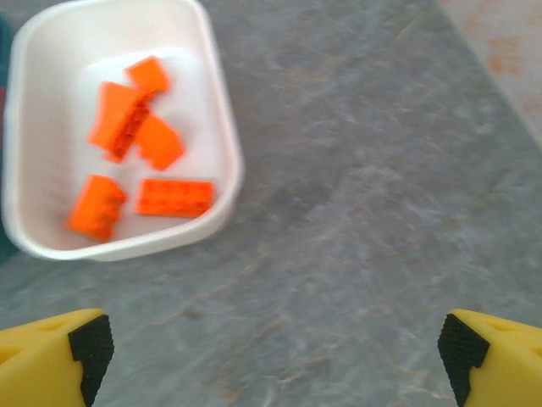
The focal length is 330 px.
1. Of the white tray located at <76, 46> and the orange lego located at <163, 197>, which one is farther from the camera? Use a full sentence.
Seen from the camera, of the orange lego located at <163, 197> and the white tray located at <76, 46> the further one is the white tray.
